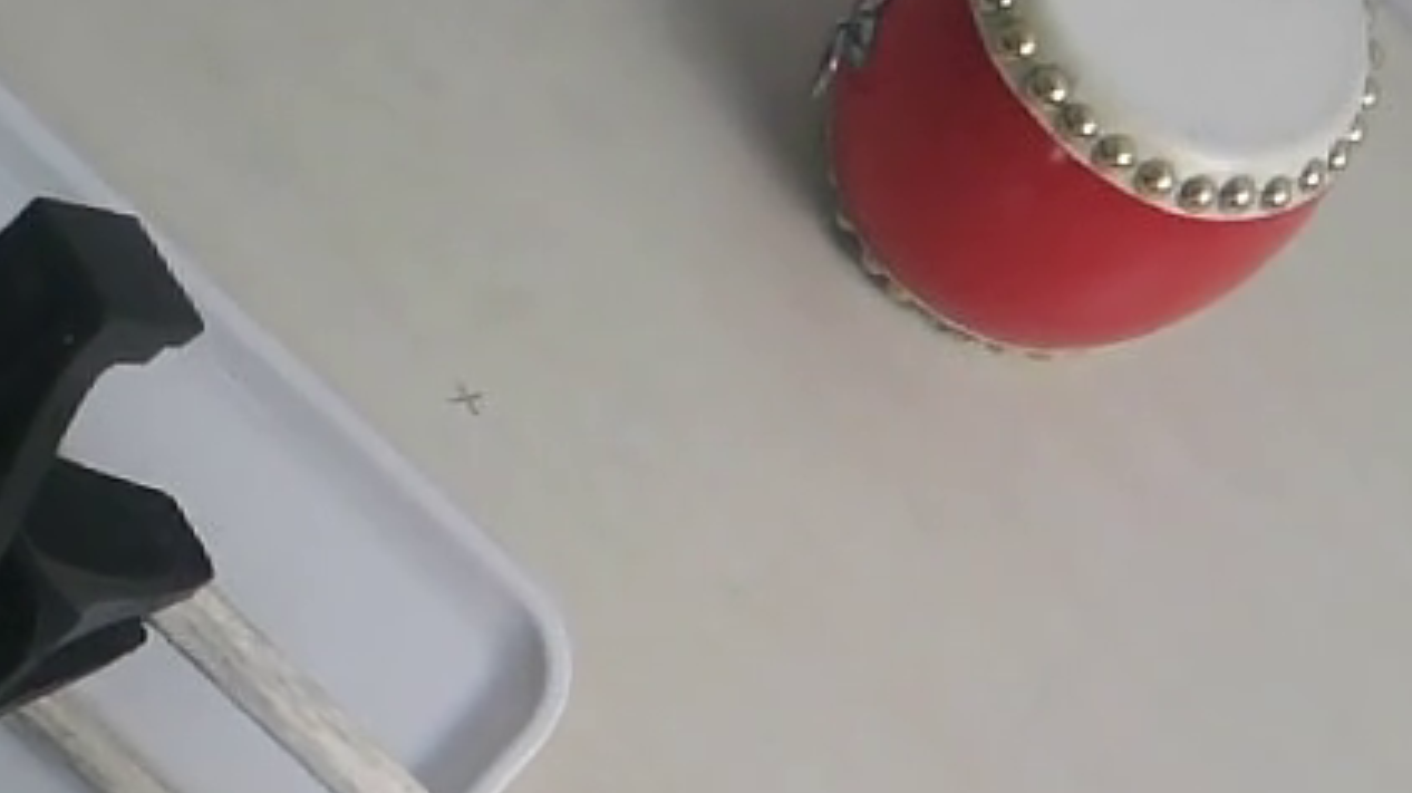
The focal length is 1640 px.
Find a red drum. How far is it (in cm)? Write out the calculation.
Location: (1095, 78)
Edges: (828, 102), (1373, 102)
Size in the image = 1373 - 828 = 545 px
Actual size: about 14.3 cm
Distance = focal length * actual size / size in the image = 1640 * 14.3 / 545 = 43.0 cm
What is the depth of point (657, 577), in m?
0.443
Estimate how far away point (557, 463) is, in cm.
44.3
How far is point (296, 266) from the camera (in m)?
0.435
